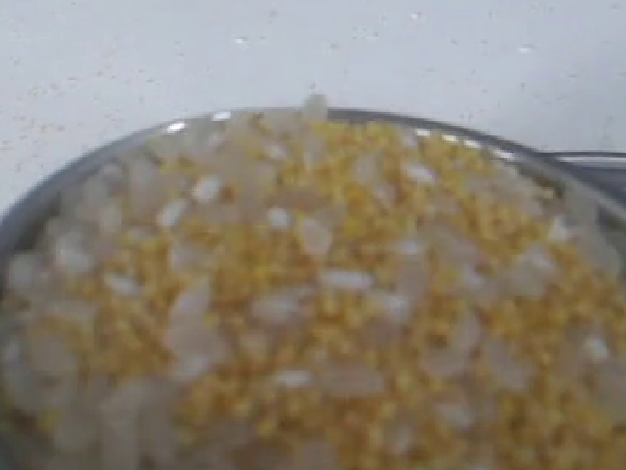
**Question:** Quick one: depth of the spot at pixel 596,160? Use cm.
**Answer:** I'd estimate 25.8 cm.

**Question:** Quick one: depth of the spot at pixel 344,24? Use cm.
**Answer:** I'd estimate 41.2 cm.

**Question:** Quick one: depth of the spot at pixel 369,319? Use cm.
**Answer:** I'd estimate 8.5 cm.

